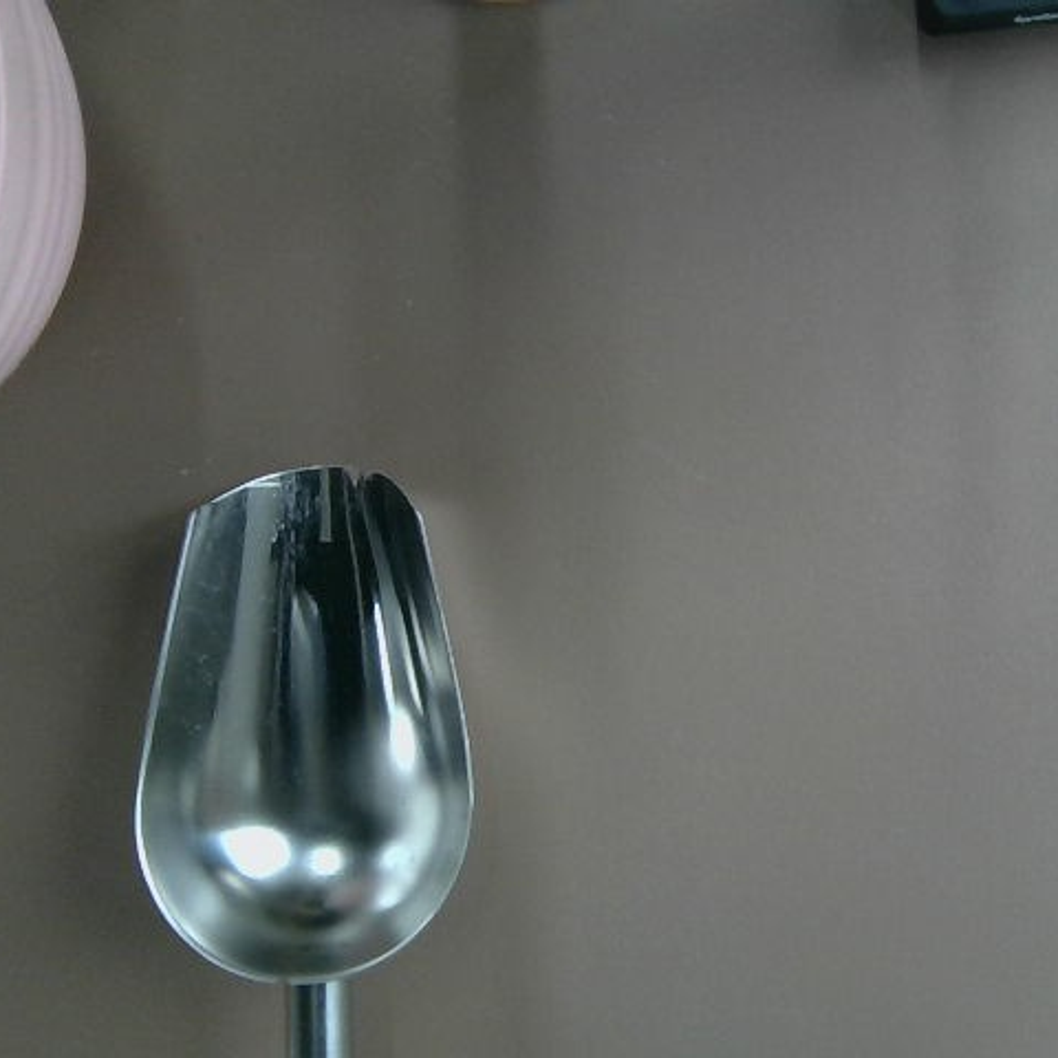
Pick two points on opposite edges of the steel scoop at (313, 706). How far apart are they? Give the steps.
True size: about 14.8 cm
Opposite edges: (288, 981), (335, 467)
Apparent size = sqrt((335 - 288)^2 + (981 - 467)^2) = 516 px
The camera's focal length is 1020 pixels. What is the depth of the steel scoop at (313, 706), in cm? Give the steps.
Depth = focal length * true size / apparent size = 1020 * 14.8 / 516 = 29.3 cm
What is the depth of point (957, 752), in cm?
33.1
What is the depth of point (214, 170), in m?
0.31
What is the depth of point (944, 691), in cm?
32.9
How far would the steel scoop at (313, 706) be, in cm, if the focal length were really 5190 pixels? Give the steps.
Depth = focal length * true size / apparent size = 5190 * 14.8 / 516 = 148.9 cm
